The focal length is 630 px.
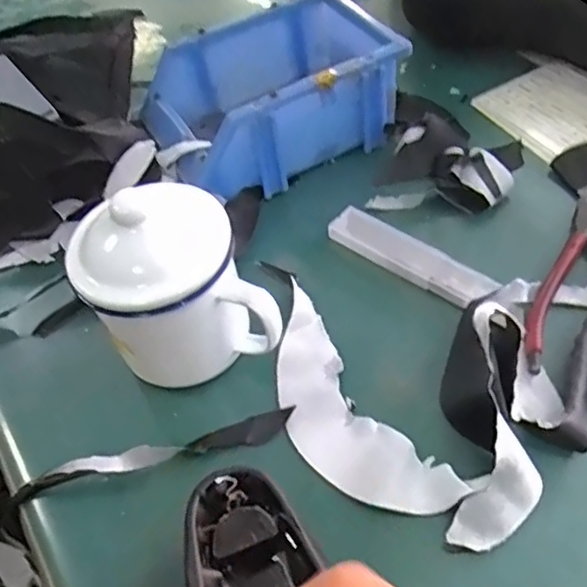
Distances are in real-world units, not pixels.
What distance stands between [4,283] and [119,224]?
18.8 centimetres

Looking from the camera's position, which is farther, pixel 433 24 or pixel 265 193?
pixel 433 24

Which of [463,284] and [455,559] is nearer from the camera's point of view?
[455,559]

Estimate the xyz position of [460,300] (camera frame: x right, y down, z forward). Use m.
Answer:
(0.100, 0.004, 0.373)

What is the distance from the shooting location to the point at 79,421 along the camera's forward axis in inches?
16.82

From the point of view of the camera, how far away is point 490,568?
0.284 metres

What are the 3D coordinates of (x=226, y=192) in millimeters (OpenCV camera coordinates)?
(-48, -72, 447)

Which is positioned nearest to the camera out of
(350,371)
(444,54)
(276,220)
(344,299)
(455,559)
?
(455,559)

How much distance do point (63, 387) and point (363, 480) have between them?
218 mm

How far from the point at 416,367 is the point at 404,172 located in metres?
0.160

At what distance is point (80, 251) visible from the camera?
321 millimetres

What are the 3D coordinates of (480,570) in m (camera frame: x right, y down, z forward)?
(0.086, 0.127, 0.285)

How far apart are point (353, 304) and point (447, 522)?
0.486 feet

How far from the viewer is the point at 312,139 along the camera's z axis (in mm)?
454

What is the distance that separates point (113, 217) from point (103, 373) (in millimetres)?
154

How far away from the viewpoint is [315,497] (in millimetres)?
314

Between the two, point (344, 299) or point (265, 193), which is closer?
point (344, 299)

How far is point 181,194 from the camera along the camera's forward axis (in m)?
0.323

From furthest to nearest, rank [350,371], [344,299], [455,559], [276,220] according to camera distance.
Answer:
1. [276,220]
2. [344,299]
3. [350,371]
4. [455,559]

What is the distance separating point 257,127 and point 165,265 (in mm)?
151

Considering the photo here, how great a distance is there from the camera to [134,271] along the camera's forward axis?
312mm

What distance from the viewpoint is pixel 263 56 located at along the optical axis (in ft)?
1.698

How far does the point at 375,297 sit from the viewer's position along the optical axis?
1.319 ft
